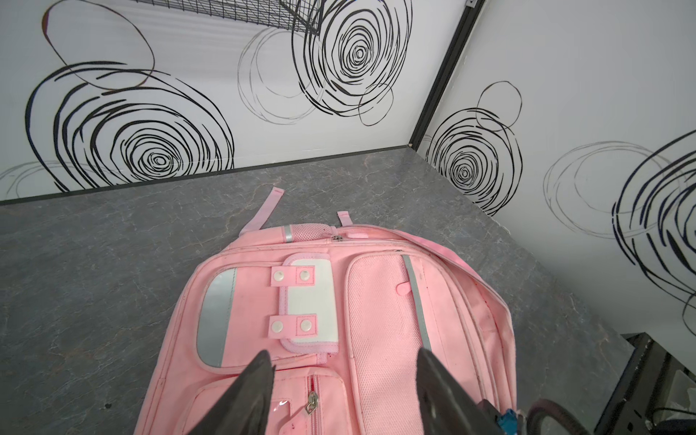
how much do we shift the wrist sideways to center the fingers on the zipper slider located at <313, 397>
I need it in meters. 0.030 m left
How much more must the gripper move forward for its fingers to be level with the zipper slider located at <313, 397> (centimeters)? 7.6 cm
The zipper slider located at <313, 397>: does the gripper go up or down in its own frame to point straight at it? down
